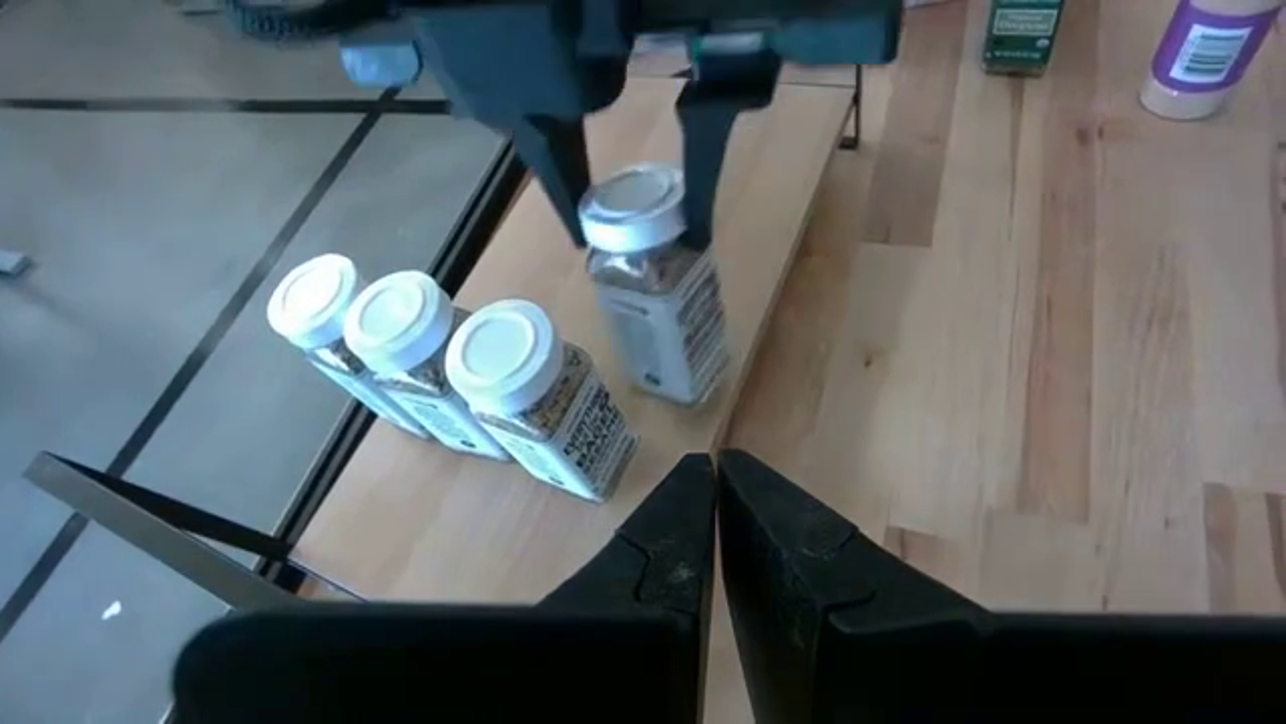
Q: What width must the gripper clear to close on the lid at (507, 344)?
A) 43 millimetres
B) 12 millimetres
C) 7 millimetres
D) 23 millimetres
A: A
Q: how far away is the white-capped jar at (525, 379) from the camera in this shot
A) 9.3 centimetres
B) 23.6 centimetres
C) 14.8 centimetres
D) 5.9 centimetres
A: B
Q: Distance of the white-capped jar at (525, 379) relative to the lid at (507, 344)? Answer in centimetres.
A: 1.8 centimetres
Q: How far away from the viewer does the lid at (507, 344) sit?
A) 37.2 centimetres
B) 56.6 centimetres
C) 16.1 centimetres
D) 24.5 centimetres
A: D
